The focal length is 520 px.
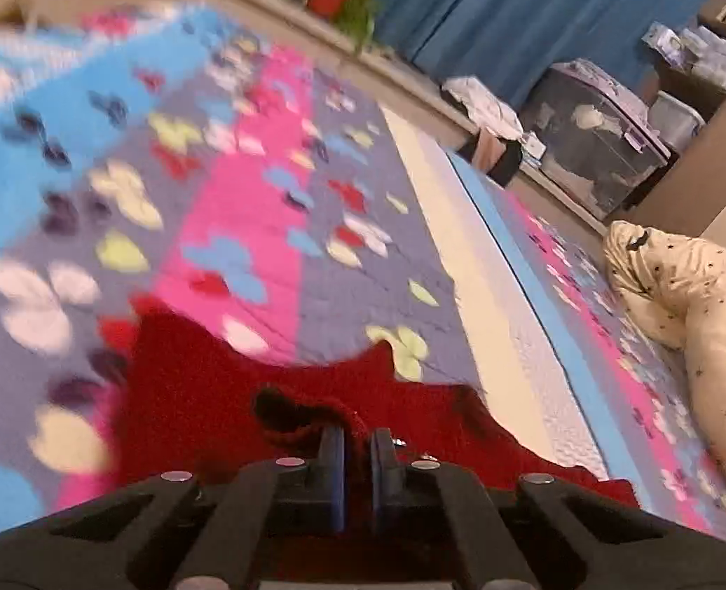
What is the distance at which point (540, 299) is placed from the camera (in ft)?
2.95

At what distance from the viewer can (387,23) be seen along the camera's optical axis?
2232mm

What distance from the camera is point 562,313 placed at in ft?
3.11

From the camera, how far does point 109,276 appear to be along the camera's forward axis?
32.2 cm

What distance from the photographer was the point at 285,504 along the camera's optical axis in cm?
9.2

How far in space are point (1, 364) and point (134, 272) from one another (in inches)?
5.18

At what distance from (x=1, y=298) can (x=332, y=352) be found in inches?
9.90

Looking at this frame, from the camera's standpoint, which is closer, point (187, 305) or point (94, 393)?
point (94, 393)

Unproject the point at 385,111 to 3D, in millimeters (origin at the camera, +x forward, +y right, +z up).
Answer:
(1312, 60, 481)

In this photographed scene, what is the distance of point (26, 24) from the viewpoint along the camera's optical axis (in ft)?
4.56

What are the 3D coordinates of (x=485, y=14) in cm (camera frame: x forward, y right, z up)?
(221.1, 59.2, 135.8)

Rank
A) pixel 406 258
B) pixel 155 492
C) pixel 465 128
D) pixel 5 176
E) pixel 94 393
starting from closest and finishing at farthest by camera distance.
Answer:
pixel 155 492
pixel 94 393
pixel 5 176
pixel 406 258
pixel 465 128

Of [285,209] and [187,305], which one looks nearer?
[187,305]

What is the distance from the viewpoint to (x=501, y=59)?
7.665ft

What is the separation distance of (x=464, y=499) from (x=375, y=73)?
6.318 feet

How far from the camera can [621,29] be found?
226.1 cm

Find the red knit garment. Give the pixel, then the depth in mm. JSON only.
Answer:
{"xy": [205, 390], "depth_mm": 258}

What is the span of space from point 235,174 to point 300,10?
4.928ft
